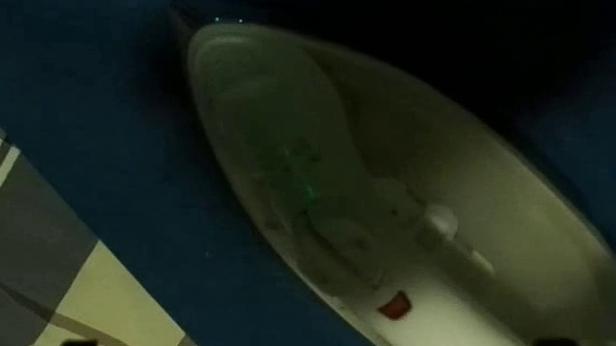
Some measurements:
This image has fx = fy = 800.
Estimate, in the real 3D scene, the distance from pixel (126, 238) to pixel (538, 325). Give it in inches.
8.1 in
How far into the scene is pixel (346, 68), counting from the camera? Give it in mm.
345 mm
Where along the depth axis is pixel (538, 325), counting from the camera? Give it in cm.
35.8 cm
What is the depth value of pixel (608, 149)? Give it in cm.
40.6 cm
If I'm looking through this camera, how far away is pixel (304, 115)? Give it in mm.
313 mm
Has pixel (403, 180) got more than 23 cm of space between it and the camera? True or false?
true
